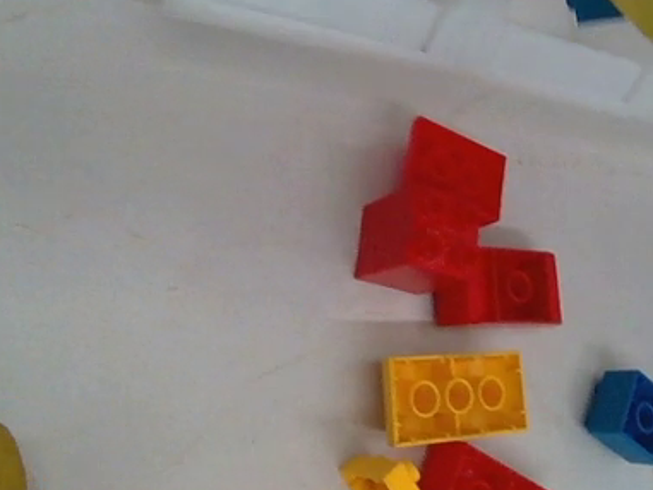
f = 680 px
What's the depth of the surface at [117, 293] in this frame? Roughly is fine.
9in.
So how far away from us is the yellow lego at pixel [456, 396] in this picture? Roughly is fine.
Looks like 10in.
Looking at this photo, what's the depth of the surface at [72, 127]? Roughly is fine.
Roughly 9in from the viewpoint.
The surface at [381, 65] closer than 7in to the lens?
no
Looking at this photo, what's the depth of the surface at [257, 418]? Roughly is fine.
Roughly 10in.
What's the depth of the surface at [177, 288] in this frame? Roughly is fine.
I'd estimate 9in.
